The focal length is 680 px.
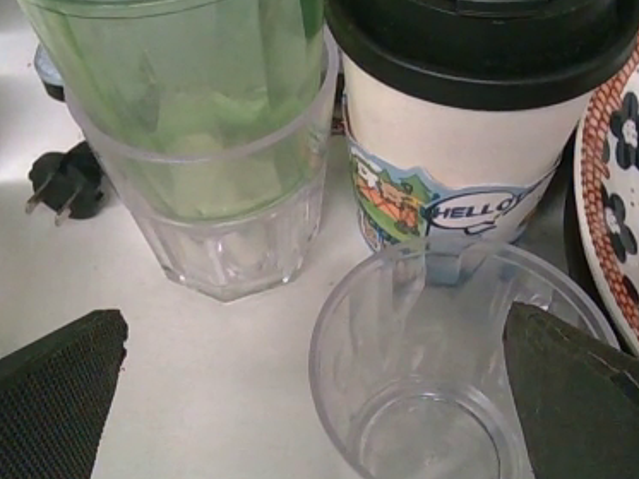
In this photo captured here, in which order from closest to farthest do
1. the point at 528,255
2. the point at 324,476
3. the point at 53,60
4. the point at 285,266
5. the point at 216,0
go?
the point at 216,0, the point at 53,60, the point at 528,255, the point at 324,476, the point at 285,266

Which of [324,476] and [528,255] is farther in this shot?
[324,476]

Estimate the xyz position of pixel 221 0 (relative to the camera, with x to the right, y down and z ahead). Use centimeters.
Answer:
(-2.1, -5.2, 14.7)

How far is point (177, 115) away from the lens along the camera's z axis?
6.74 inches

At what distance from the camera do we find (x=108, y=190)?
0.942 ft

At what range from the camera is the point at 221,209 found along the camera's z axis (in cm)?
20.6

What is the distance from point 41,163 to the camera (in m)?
0.265

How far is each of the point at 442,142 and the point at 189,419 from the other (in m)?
0.125

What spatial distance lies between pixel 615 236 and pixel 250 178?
0.375 feet

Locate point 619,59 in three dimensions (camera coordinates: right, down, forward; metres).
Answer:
(0.078, -0.047, 0.174)

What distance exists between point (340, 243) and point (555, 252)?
8.3cm

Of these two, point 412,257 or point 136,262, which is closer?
point 412,257

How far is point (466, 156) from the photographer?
0.632 ft

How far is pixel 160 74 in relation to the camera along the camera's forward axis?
160 millimetres

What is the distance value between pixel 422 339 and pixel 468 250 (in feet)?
0.141

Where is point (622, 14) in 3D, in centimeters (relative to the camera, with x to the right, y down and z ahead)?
(8.0, -5.9, 17.7)

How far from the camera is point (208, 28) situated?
0.152m

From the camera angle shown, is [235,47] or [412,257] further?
[412,257]

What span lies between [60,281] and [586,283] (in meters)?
0.191

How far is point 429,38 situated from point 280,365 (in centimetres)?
12.7

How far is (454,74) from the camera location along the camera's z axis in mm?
166

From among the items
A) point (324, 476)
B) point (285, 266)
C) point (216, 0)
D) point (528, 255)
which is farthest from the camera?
point (285, 266)

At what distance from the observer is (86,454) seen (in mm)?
128
